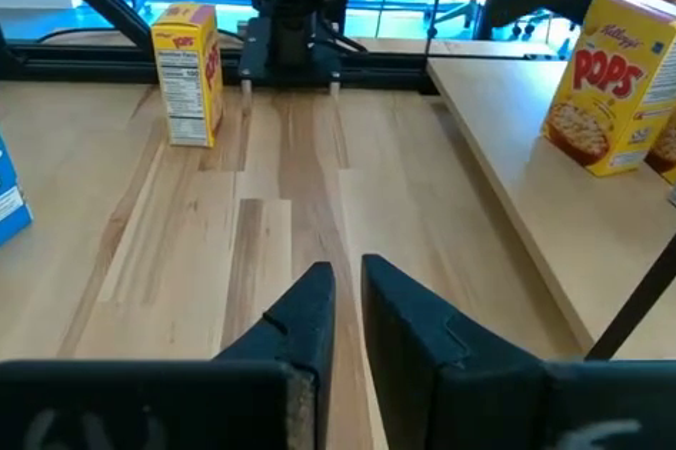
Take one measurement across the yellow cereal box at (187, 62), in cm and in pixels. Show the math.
Real span ≈ 13.3 cm
Opposite edges: (182, 3), (195, 145)
Span in pixels = √((195 - 182)² + (145 - 3)²) = 143 px
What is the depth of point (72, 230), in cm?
36.5
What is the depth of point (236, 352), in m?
0.06
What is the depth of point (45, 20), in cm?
302.7
